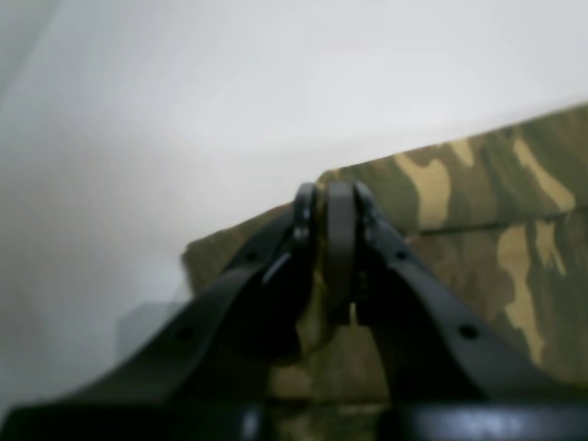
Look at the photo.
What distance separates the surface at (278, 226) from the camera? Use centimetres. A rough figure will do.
10 centimetres
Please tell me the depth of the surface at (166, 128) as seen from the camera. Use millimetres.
186 millimetres
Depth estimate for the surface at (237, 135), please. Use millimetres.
180 millimetres
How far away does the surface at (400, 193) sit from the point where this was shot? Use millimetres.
151 millimetres
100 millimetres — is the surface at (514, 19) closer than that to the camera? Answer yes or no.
no
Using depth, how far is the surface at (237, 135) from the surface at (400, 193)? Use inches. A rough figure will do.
4 inches
